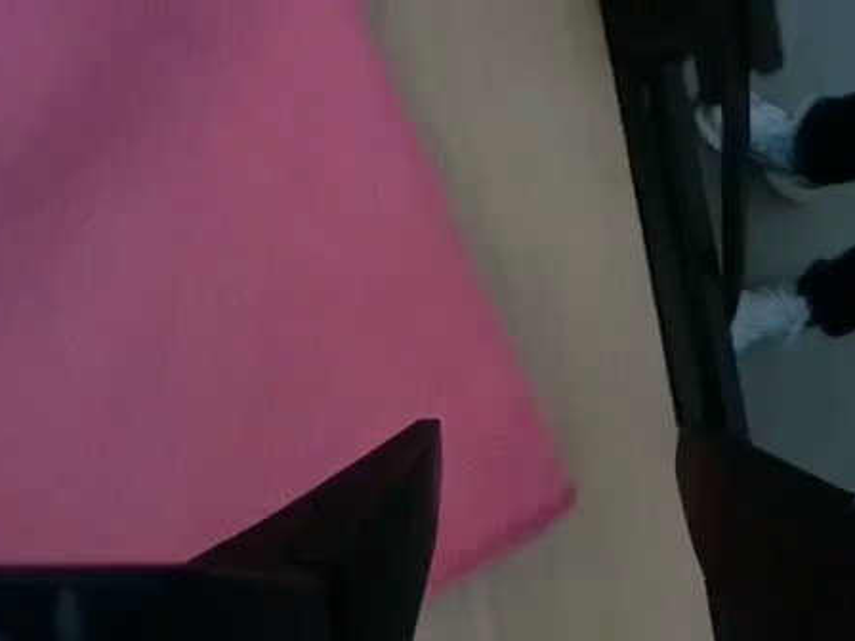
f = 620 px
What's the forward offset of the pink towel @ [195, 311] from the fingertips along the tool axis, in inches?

around 1.2 inches

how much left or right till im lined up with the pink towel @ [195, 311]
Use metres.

0.079 metres left

